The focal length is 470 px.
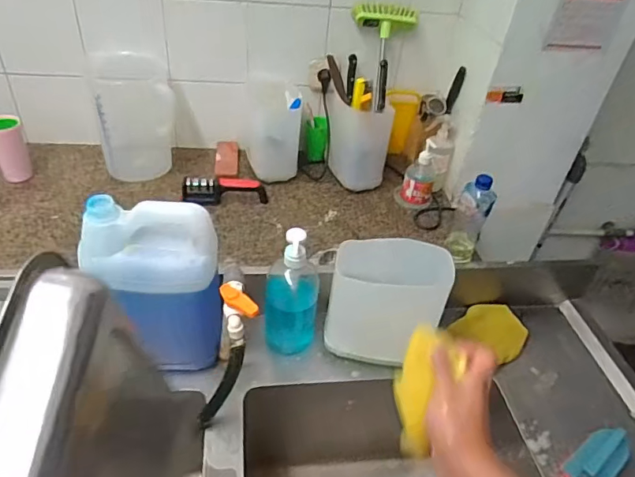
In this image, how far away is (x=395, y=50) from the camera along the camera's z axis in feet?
3.949

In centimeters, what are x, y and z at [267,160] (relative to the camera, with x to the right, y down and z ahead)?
(-13.0, -19.9, 121.0)

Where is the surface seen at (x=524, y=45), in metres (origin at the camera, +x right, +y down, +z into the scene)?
(0.438, -0.408, 1.011)

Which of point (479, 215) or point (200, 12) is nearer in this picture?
point (479, 215)

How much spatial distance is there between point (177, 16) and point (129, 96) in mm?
231

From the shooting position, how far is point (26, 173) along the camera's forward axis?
3.728ft

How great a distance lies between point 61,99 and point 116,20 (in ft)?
0.874

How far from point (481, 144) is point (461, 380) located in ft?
2.634

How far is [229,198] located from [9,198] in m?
0.510

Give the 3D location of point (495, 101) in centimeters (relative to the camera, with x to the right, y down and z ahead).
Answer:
(40.7, -31.3, 109.0)

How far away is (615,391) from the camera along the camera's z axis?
2.826 ft

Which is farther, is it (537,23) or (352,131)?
(352,131)

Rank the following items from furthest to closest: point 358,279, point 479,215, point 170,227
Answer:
point 479,215 > point 358,279 > point 170,227

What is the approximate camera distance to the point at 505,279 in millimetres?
1084

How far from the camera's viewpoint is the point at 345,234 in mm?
1108

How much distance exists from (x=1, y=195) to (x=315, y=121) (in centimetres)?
79.0

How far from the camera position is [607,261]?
1714 millimetres

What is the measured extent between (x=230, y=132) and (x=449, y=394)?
3.372ft

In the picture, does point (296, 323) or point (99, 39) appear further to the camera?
point (99, 39)

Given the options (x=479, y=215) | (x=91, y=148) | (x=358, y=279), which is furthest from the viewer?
(x=91, y=148)

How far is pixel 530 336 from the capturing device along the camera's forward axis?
3.043ft

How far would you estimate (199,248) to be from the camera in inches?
26.29

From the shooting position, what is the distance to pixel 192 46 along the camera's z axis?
1.178 meters
